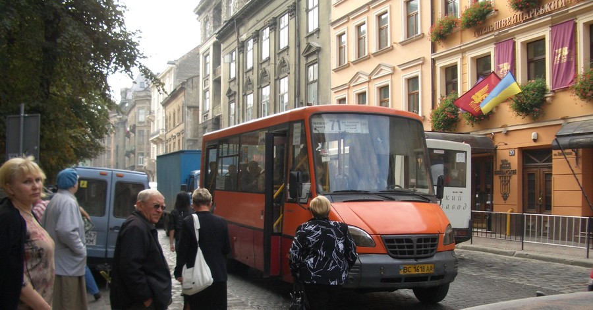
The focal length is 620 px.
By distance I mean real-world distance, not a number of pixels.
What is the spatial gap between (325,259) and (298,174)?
2549 millimetres

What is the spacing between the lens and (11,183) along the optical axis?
13.3 feet

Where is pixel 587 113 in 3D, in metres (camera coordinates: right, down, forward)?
(8.67, -1.25, 18.59)

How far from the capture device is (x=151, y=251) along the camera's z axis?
4.94m

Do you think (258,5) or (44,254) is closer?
(44,254)

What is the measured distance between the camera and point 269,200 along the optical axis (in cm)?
1008

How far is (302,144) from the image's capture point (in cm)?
939

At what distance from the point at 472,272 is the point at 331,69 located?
21977mm

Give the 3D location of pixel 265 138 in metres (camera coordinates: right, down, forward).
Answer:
(-0.51, -0.26, 10.23)

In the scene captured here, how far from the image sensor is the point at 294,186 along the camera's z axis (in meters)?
8.72

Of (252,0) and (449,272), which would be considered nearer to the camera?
(449,272)

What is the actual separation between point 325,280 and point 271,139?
159 inches

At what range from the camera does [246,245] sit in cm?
1116

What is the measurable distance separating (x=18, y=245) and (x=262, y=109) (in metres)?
39.6

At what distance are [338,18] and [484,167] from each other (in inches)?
516

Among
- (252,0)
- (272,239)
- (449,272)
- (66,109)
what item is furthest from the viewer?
(252,0)

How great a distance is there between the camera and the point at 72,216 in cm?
618

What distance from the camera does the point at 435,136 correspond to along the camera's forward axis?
19328 mm

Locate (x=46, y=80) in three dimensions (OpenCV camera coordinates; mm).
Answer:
(-6515, -1948, 16250)

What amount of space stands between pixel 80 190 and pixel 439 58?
17.4 meters

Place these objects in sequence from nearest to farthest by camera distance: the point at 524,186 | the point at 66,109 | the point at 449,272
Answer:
the point at 449,272 → the point at 66,109 → the point at 524,186

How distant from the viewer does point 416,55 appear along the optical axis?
26.5m
